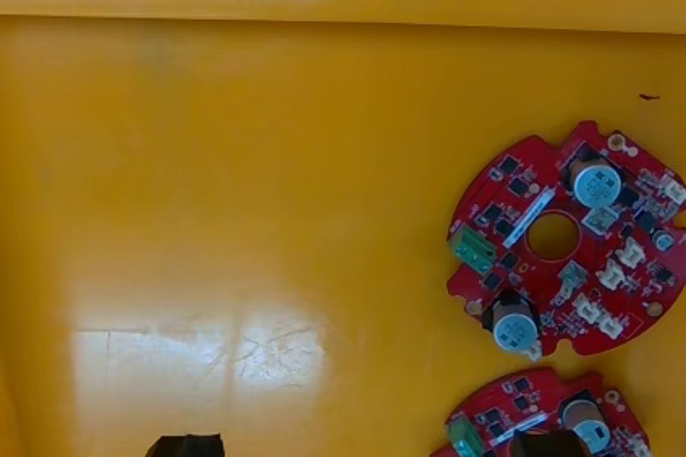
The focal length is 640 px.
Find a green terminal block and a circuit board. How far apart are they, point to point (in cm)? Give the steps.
Green terminal block: at (468, 245), depth ≈ 23.1 cm
Circuit board: at (626, 256), depth ≈ 23.4 cm
Difference across the image ≈ 5.9 cm
Depth difference = 23.4 − 23.1 = 0.3 cm
Distance = √(difference across the image² + depth difference²) = √(5.9² + 0.3²) = 5.9 cm
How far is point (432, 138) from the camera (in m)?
0.235
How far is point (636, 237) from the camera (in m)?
0.238
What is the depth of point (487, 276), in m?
0.248
